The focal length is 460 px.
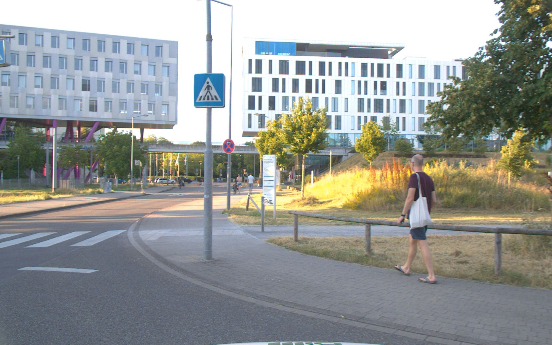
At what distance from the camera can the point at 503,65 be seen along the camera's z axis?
371 inches

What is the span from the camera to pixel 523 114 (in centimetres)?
914

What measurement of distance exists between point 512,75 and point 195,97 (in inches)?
246

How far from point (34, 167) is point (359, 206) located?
60774 mm

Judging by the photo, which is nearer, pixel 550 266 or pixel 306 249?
pixel 550 266

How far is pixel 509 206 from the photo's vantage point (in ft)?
64.6

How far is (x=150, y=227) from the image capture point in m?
14.5

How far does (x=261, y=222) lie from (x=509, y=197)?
38.3 ft

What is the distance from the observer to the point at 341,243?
34.8 ft

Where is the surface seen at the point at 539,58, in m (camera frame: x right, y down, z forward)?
(5.05, -2.06, 9.05)

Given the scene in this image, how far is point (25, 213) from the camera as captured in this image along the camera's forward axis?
70.8 ft

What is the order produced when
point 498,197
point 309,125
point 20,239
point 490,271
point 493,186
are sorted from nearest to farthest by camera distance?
point 490,271
point 20,239
point 498,197
point 493,186
point 309,125

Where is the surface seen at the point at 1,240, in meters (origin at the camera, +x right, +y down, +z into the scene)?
(-7.56, 1.83, 12.55)

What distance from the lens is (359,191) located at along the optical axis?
21.0 metres

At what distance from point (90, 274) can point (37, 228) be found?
9.49 meters

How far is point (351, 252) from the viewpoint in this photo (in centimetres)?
897

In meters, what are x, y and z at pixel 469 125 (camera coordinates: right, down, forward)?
(3.49, -0.78, 8.57)

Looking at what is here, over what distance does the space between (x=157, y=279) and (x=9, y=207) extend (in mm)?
22287

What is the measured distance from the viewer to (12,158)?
220 feet

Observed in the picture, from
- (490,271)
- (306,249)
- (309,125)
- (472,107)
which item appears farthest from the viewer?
(309,125)

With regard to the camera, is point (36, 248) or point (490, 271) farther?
point (36, 248)

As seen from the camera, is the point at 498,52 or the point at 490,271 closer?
the point at 490,271

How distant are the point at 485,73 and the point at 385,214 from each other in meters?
10.3
